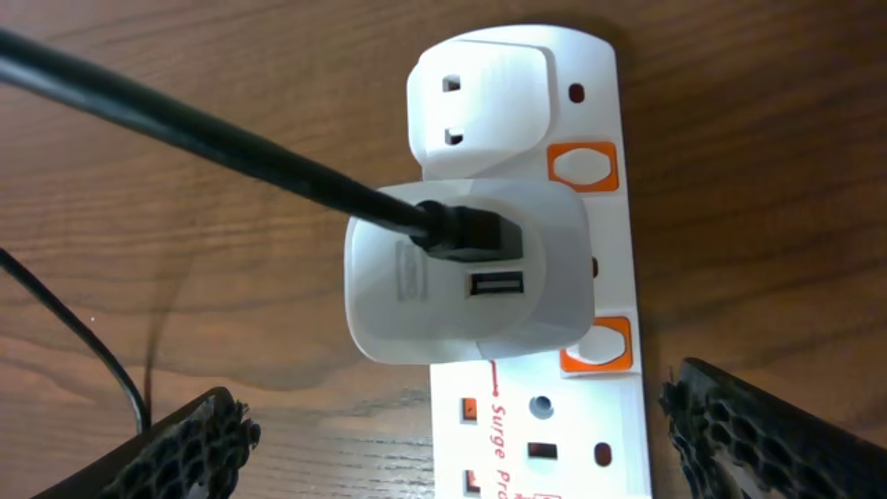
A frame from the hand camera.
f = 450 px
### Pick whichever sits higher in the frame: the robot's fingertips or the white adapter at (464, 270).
The white adapter at (464, 270) is higher in the frame.

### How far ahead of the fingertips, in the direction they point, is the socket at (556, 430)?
I'd say 3.0 cm.

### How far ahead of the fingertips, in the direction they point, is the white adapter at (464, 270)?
I'd say 3.1 cm.

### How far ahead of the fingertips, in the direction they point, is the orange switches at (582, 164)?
I'd say 6.8 cm.

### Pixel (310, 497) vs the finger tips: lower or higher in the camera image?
In the camera image, pixel (310, 497) appears lower than the finger tips.

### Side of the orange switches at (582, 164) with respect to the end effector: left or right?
I'd say right.

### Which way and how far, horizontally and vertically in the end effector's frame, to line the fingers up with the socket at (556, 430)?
The gripper should go 3.6 cm right and 3.6 cm down.

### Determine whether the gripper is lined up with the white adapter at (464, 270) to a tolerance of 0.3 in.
no

